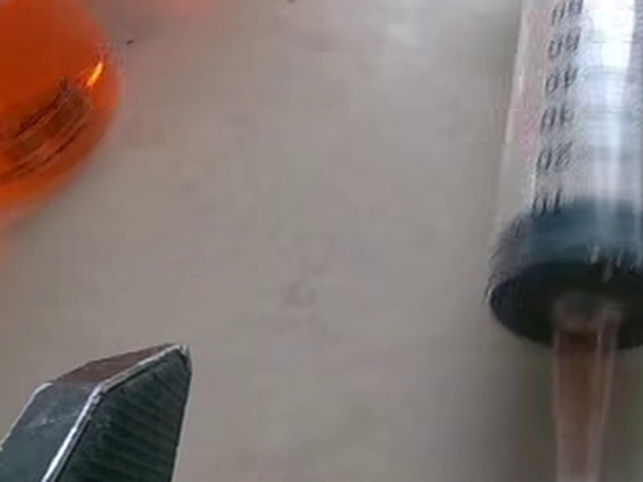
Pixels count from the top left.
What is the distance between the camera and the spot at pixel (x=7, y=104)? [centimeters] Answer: Looks like 20.7 cm.
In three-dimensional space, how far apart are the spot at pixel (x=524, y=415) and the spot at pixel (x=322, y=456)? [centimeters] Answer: 4.0 cm
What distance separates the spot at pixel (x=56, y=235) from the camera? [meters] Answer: Close to 0.212 m.
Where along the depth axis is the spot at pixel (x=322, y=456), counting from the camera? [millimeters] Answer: About 159 mm.
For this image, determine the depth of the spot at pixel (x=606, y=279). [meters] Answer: 0.134 m.
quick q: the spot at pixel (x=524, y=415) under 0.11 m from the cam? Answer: No.
